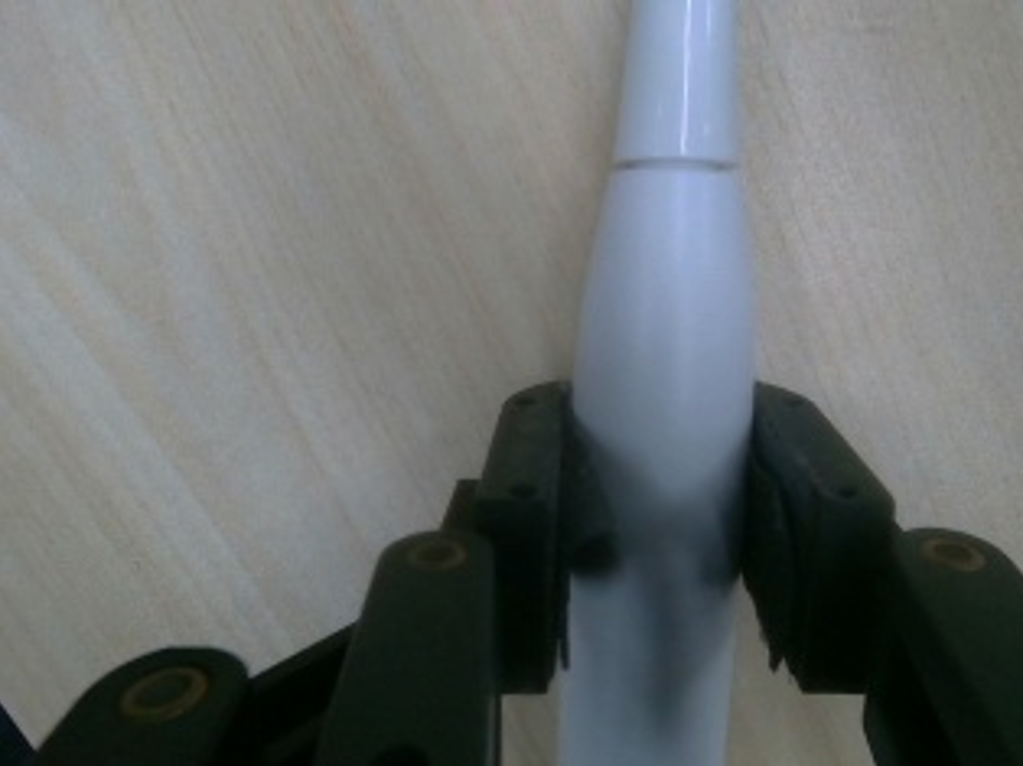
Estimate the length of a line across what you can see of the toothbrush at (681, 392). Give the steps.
Real size ≈ 2.1 cm
Edges: (574, 388), (749, 395)
Size in the image = √((749 - 574)² + (395 - 388)²) = 175 px
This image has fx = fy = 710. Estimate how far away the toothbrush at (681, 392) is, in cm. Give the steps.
Depth = focal length · real size / size in the image = 710 · 2.1 / 175 = 8.5 cm
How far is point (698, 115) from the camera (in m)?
0.078
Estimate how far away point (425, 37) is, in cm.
9.8
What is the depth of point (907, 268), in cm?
10.5
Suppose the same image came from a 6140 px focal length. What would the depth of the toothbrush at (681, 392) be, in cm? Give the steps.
Depth = focal length · real size / size in the image = 6140 · 2.1 / 175 = 73.7 cm
